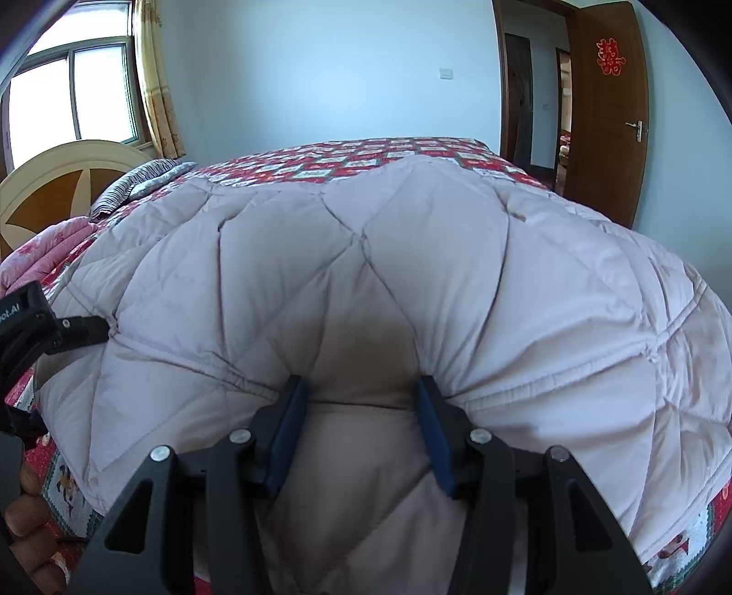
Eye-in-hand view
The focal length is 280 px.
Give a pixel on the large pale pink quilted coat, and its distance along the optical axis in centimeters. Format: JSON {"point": [411, 274], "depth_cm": 12}
